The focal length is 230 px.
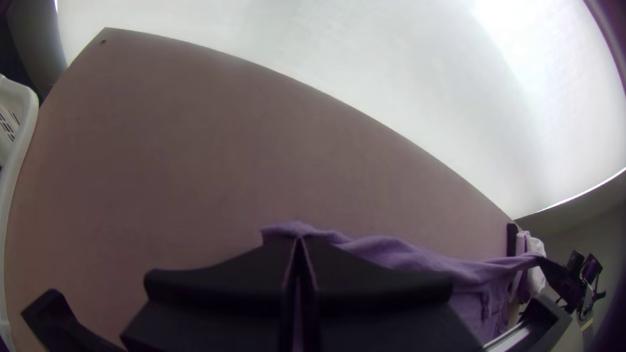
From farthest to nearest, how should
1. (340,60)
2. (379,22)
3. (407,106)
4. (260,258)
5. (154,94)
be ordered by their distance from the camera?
(407,106) → (340,60) → (379,22) → (154,94) → (260,258)

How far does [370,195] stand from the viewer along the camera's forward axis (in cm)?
20.9

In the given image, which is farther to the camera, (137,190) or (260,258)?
(137,190)

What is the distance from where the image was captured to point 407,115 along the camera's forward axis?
1.254 ft

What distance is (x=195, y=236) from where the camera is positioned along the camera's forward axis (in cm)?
13.9

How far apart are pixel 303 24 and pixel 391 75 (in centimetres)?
16.2

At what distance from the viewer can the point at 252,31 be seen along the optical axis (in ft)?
0.925

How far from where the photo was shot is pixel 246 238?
153 millimetres

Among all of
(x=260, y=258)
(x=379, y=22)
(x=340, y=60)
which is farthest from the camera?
(x=340, y=60)

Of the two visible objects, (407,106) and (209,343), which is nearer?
(209,343)

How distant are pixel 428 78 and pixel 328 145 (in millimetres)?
247

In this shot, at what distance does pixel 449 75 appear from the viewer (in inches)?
10.85

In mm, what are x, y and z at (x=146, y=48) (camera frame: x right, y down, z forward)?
(-151, -132, 159)

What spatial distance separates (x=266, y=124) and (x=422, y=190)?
0.658 feet

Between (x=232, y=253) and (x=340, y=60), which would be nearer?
(x=232, y=253)

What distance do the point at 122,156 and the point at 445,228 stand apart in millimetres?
362

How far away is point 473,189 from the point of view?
12.81 inches

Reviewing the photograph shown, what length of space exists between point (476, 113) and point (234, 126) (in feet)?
1.438

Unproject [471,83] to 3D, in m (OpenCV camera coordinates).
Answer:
(0.297, -0.165, 0.270)

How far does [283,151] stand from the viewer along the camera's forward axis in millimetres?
185

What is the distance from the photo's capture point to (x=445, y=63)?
0.259 m

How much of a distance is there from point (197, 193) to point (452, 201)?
32.8 cm

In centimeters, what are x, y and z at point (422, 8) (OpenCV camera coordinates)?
(16.5, -22.5, 19.5)
